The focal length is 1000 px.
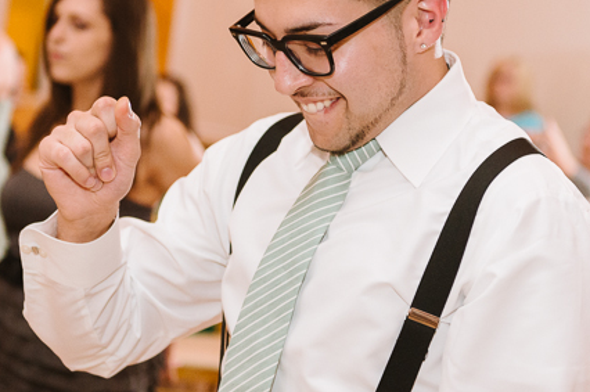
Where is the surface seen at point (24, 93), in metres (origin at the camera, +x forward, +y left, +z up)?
(8.82, 2.38, 0.90)

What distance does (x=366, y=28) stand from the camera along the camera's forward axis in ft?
3.83

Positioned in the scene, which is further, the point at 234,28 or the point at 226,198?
the point at 226,198

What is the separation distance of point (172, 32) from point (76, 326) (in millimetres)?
7282

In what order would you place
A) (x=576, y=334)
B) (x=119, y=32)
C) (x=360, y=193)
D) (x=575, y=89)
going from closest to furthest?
(x=576, y=334)
(x=360, y=193)
(x=119, y=32)
(x=575, y=89)

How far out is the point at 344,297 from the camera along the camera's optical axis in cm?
118

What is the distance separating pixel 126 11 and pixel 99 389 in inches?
36.1

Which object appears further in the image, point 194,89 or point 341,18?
point 194,89

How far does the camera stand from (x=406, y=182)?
47.9 inches

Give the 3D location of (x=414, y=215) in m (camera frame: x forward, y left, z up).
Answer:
(1.17, -0.14, -0.02)

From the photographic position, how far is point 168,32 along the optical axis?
8.47 meters

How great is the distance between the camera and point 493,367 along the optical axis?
1057 mm

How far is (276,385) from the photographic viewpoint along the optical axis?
1.25 metres

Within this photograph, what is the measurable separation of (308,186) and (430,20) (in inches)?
10.2

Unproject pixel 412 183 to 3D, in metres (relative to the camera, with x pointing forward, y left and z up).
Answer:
(1.20, -0.14, 0.01)

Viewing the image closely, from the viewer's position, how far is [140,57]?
98.3 inches

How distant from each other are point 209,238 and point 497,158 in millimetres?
483

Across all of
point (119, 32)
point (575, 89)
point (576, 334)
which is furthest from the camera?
point (575, 89)

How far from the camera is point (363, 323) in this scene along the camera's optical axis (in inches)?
45.6

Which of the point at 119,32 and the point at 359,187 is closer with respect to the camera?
the point at 359,187

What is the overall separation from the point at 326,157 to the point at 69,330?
0.40 metres

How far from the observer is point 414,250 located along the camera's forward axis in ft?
3.79

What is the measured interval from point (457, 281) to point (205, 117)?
280 inches
